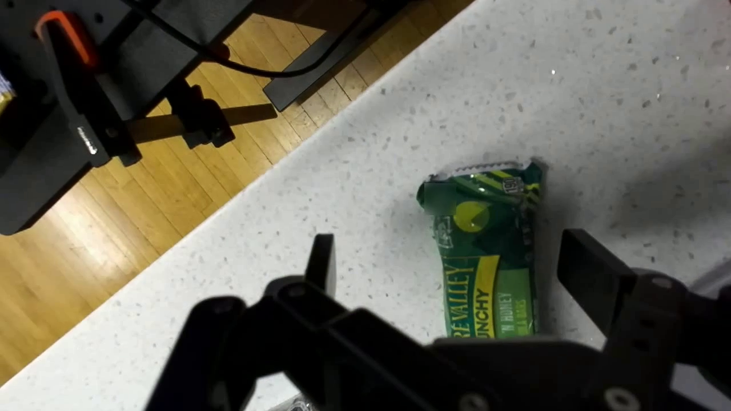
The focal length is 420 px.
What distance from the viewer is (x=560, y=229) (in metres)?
0.19

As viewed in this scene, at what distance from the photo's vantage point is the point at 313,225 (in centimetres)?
21.4

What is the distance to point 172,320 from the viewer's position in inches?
9.98

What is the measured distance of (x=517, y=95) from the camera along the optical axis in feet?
0.57

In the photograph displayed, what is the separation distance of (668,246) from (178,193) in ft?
4.63

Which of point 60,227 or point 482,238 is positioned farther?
point 60,227

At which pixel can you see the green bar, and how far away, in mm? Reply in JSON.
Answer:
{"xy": [474, 246], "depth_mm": 174}

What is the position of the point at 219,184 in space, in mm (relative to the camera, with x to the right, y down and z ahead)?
(-474, -69, 1332)

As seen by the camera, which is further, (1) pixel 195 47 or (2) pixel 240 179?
(2) pixel 240 179

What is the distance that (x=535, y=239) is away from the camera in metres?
0.19

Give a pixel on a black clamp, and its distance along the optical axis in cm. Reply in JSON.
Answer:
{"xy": [85, 96], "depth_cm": 27.9}

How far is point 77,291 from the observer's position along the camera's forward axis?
157.4 cm

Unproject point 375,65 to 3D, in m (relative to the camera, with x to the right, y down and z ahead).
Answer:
(0.018, -0.378, 1.129)

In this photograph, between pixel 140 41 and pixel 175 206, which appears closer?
pixel 140 41

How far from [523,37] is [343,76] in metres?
1.03

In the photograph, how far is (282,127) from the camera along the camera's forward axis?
1.23 meters

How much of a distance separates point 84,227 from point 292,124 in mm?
884

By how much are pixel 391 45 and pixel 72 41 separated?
2.996 feet

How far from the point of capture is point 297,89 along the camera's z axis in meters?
1.11
